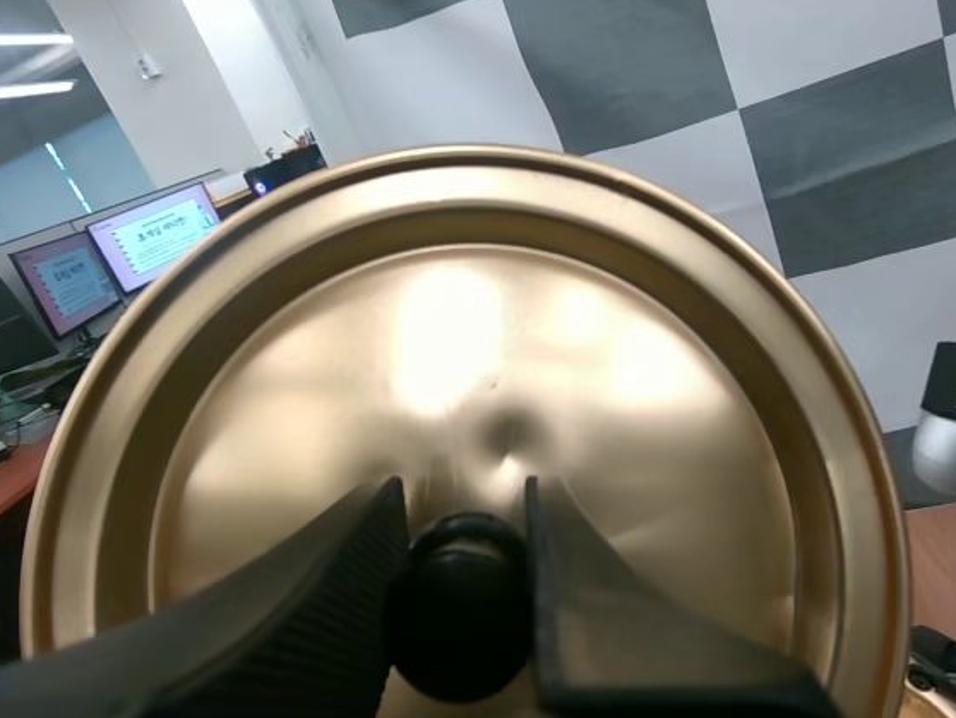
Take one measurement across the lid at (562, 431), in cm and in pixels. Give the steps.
Actual size ≈ 17.1 cm
Endpoints: (84, 380), (886, 467)
Size in pixels = √((886 − 84)² + (467 − 380)²) = 807 px
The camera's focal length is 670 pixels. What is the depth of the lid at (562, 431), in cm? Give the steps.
Depth = focal length × actual size ÷ size in pixels = 670 × 17.1 ÷ 807 = 14.2 cm
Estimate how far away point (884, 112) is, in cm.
52.6
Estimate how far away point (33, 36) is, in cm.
435.8
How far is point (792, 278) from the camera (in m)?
0.586
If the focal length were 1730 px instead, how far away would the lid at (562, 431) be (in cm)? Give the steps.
Depth = focal length × actual size ÷ size in pixels = 1730 × 17.1 ÷ 807 = 36.7 cm
